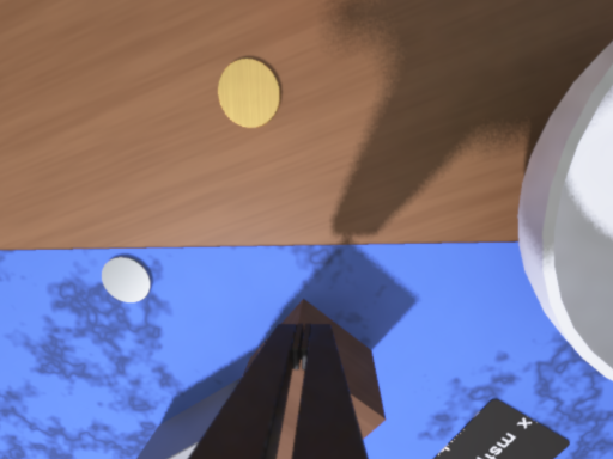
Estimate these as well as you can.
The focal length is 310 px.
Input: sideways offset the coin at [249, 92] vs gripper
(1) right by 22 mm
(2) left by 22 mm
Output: 2
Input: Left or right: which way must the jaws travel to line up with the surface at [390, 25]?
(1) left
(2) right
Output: 2
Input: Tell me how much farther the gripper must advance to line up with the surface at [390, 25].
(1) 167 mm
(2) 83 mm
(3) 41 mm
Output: 3
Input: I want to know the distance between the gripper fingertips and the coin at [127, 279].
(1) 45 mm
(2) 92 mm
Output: 2
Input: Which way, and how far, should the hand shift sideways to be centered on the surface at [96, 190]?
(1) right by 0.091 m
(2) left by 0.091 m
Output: 2
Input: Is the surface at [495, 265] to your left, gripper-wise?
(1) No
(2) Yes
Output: 1
